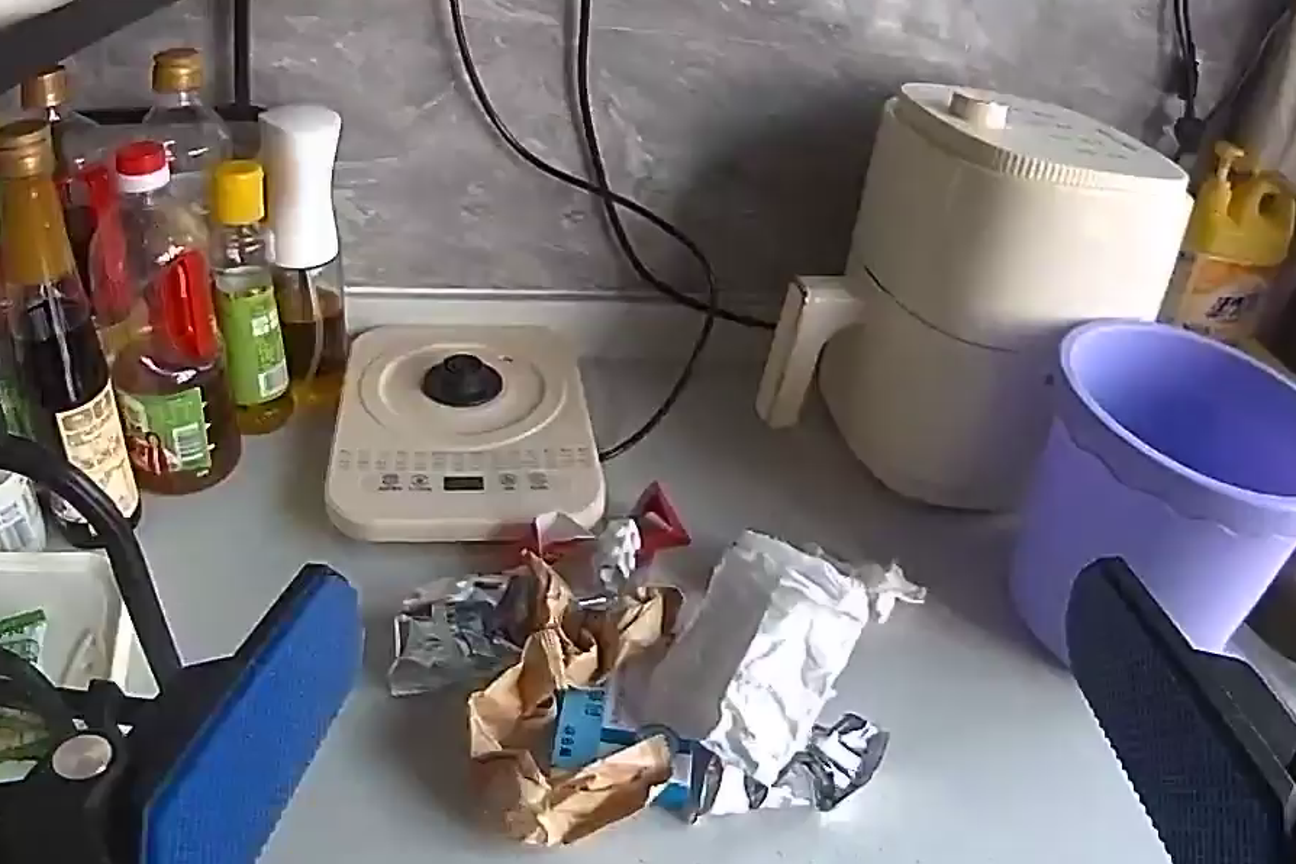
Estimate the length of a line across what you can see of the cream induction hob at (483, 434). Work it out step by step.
Actual span ≈ 17.1 cm
Endpoints: (332, 434), (593, 434)
Span in pixels = 593 - 332 = 261 px
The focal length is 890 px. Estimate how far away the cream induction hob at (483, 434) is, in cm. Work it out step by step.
Depth = focal length * actual span / span in pixels = 890 * 17.1 / 261 = 58.3 cm
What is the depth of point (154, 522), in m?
0.462
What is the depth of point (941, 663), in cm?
47.1
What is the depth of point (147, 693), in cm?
35.6
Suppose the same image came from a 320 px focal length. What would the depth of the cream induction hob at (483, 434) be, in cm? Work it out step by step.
Depth = focal length * actual span / span in pixels = 320 * 17.1 / 261 = 21.0 cm
